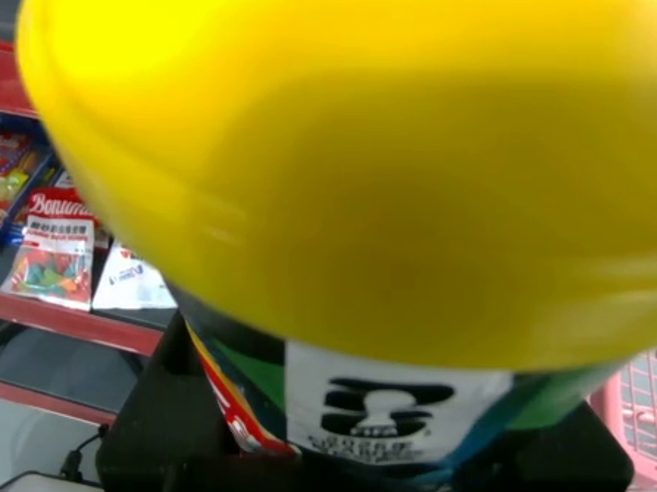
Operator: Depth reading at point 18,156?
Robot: approximately 70.1 cm
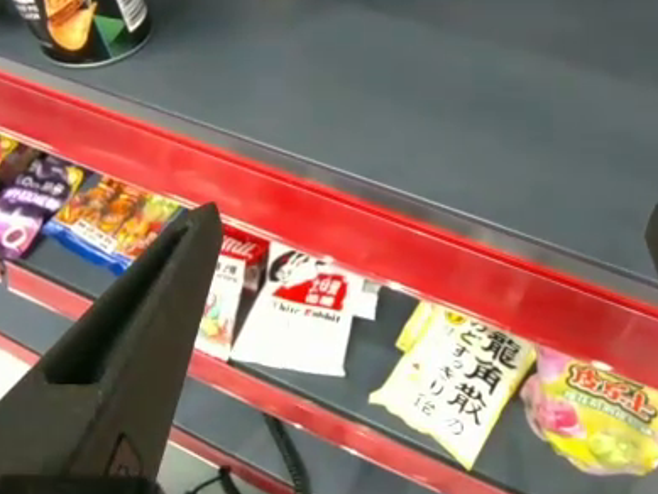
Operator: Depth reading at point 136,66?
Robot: approximately 33.5 cm
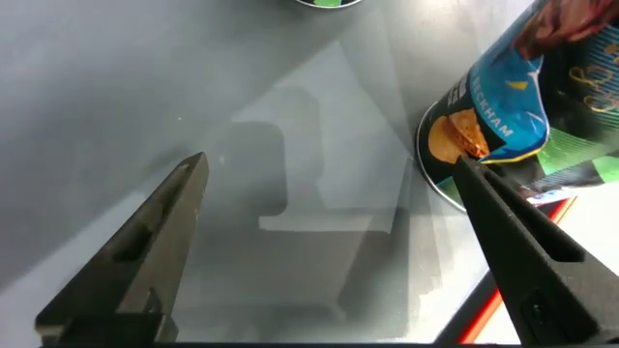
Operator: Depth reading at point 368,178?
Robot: approximately 15.4 cm
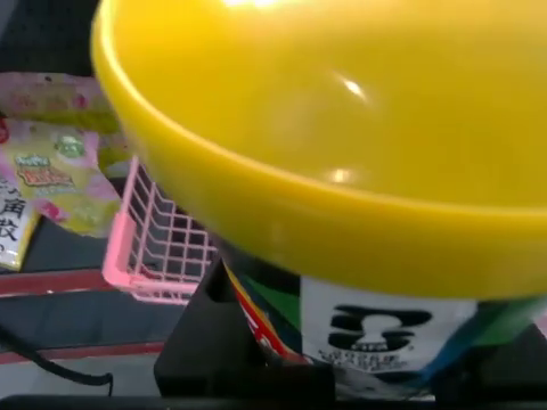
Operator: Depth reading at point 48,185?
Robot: approximately 54.4 cm
